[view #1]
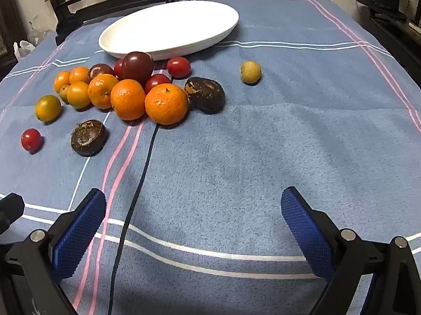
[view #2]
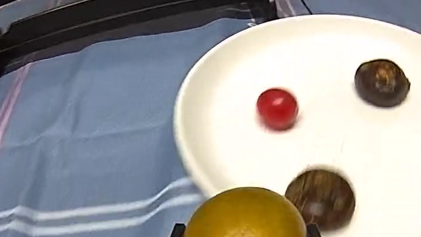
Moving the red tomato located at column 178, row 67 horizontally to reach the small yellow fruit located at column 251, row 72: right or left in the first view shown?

right

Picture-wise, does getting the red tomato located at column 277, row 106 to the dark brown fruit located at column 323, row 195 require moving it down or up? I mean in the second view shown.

down

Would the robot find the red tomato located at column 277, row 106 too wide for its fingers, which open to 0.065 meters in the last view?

no

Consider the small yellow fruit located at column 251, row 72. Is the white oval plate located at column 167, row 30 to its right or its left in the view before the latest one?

left

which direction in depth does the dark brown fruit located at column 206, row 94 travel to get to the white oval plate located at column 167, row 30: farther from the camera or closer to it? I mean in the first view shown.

farther

